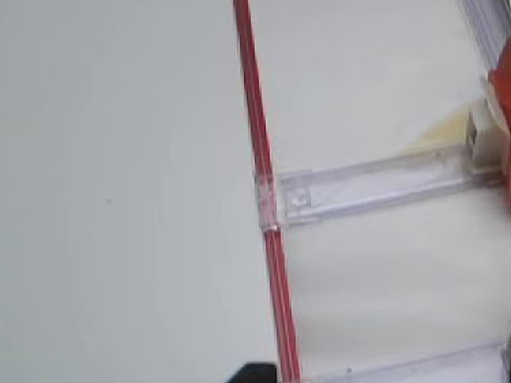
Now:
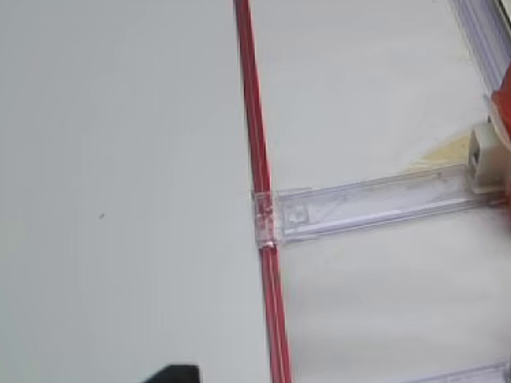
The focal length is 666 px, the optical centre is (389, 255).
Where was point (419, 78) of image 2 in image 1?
[415, 54]
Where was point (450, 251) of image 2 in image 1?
[448, 232]
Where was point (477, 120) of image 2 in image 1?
[474, 98]
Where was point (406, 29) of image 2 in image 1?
[402, 2]
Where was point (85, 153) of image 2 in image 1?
[87, 137]
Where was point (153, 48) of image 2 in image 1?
[149, 26]
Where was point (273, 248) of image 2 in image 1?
[277, 232]
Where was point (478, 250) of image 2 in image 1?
[476, 230]
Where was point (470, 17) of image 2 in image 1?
out of view
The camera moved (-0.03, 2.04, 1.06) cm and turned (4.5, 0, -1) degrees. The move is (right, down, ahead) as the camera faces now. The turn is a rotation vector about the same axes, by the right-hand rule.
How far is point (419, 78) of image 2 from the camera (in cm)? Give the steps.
In image 1: (415, 54)
Lens distortion: small
Corrected for the turn = (415, 54) rotated by (-4.5, 0, 1) degrees = (417, 110)
Shift in y = 110 - 78 = 32 px
Pixels from centre = 110 - 255 = -145 px
Depth = (focal length * move down - pixels from centre * move ahead) / shift = (666 * 2.04 - (-145) * 1.06) / 32 = (1358.64 - (-153.7)) / 32 = 1512.34 / 32 = 47.3 cm
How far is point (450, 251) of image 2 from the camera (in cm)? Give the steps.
In image 1: (448, 232)
Lens distortion: small
Corrected for the turn = (448, 232) rotated by (-4.5, 0, 1) degrees = (448, 285)
Shift in y = 285 - 251 = 34 px
Pixels from centre = 285 - 255 = 30 px
Depth = (focal length * move down - pixels from centre * move ahead) / shift = (666 * 2.04 - 30 * 1.06) / 34 = (1358.64 - 31.8) / 34 = 1326.84 / 34 = 39.0 cm
